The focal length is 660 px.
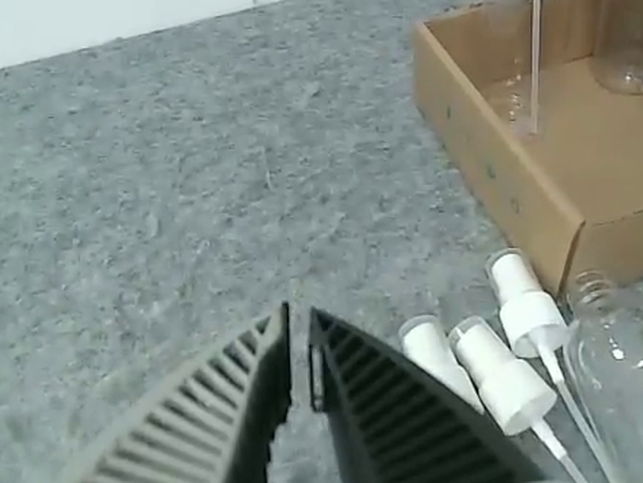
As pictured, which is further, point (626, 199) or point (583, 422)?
point (626, 199)

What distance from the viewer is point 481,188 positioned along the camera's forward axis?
13.49 inches

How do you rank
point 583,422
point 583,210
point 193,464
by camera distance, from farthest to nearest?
point 583,210 > point 583,422 > point 193,464

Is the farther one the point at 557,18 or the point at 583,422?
the point at 557,18

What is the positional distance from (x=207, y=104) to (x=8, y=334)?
0.608 feet

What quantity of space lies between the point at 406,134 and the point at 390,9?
150mm

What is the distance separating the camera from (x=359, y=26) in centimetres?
47.8

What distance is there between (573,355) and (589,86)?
21.0 centimetres

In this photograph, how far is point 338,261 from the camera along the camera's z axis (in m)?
0.336

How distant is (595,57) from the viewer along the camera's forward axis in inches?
16.25

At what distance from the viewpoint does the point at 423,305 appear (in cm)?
31.2

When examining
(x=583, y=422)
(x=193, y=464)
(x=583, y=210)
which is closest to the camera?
(x=193, y=464)

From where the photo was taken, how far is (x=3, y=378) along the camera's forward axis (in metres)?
0.315

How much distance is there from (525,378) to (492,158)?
113 millimetres

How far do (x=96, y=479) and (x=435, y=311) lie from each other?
0.766 ft

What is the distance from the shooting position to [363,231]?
0.347m

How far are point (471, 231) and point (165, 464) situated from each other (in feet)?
0.879

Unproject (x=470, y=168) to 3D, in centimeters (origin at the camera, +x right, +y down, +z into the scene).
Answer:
(8.0, -3.9, 35.0)

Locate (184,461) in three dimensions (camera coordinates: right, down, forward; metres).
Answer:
(-0.019, 0.030, 0.092)

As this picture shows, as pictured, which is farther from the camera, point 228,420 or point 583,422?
point 583,422

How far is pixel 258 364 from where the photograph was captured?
114mm

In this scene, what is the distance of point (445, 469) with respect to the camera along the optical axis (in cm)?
8.9

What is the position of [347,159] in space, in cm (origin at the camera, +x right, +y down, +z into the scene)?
(1.5, -4.8, 38.3)
